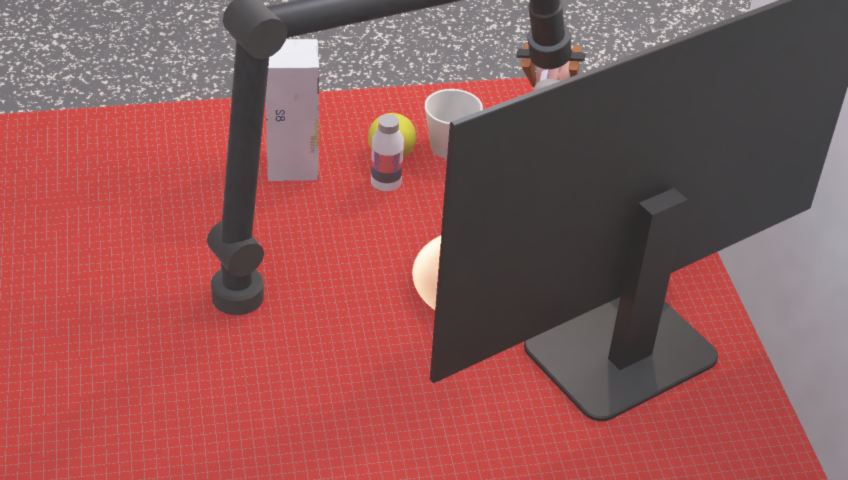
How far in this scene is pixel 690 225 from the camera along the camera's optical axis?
1.808 m

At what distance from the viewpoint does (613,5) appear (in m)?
4.057

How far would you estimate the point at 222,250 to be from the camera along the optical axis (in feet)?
6.106

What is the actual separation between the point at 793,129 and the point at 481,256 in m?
0.483

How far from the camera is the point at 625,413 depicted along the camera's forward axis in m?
1.833

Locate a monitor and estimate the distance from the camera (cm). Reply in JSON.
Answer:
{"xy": [630, 199], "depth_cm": 169.5}

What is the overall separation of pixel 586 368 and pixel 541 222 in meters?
0.325

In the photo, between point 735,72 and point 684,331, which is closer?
point 735,72

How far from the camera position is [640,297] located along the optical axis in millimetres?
1791

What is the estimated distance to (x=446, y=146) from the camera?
2.172 meters

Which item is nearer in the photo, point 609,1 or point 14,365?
point 14,365

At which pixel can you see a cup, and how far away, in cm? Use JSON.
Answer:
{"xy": [445, 112], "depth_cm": 221.2}

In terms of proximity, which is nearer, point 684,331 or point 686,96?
point 686,96

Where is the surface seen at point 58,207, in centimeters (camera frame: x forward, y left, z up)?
(206.8, 52.5, 4.7)

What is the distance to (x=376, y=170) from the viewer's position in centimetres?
211.1

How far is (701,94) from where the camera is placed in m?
1.648

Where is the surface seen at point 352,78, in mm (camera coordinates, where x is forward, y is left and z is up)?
(3739, 186, 419)

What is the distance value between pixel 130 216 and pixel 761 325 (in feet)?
3.515

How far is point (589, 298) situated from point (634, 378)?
0.155 meters
